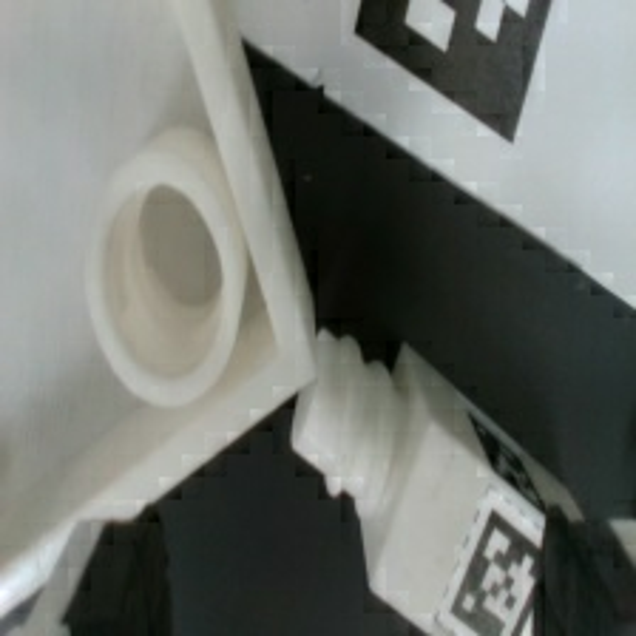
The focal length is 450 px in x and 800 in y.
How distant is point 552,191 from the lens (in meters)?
0.131

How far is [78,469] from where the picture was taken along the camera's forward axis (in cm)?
12.9

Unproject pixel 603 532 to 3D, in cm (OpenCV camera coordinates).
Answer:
(4.7, 2.1, 7.5)

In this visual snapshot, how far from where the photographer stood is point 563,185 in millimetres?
131

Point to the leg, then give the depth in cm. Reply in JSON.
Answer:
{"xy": [427, 489], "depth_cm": 11.3}

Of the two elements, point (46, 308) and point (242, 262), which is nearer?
point (242, 262)

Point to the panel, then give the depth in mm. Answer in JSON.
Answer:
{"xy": [86, 143], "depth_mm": 122}

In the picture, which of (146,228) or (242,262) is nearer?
(242,262)

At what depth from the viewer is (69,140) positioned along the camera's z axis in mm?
122

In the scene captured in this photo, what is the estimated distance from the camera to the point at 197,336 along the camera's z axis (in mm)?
115

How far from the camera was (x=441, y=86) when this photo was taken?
12.4 cm

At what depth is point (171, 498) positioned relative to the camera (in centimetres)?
14.3

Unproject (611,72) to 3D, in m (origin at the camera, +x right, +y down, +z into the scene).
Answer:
(0.081, -0.038, 0.125)

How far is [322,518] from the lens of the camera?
0.147 metres

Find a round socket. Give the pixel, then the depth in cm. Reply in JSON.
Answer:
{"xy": [171, 271], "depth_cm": 12.6}

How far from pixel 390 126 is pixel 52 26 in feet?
0.296

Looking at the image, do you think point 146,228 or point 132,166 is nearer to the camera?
point 132,166

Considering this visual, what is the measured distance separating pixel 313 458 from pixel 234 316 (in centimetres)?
3.3

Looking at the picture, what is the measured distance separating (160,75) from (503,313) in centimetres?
10.6

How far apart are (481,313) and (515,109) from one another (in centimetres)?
3.4
